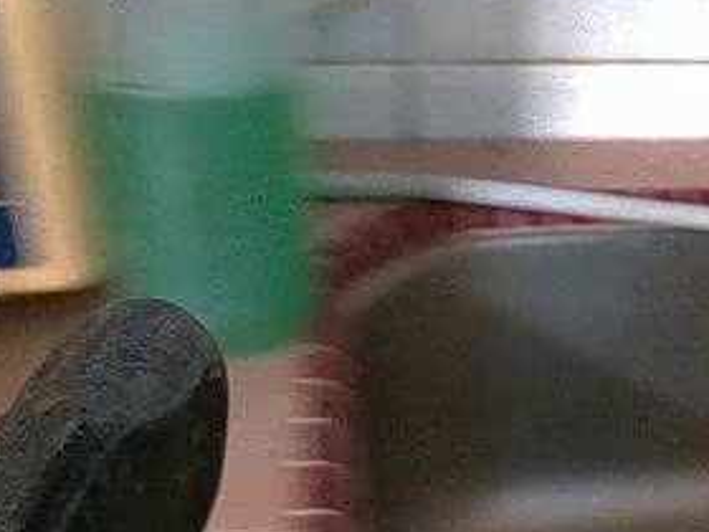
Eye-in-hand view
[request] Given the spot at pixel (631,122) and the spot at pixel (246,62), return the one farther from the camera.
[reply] The spot at pixel (631,122).
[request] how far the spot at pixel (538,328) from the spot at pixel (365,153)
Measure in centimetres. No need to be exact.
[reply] Approximately 11 centimetres.
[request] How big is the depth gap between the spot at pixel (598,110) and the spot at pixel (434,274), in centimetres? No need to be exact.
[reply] Approximately 8 centimetres.
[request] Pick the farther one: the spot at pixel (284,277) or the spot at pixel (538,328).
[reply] The spot at pixel (538,328).
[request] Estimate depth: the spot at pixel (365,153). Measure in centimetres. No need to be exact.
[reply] Approximately 46 centimetres.
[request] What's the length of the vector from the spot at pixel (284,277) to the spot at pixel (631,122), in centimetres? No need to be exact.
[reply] Approximately 23 centimetres.
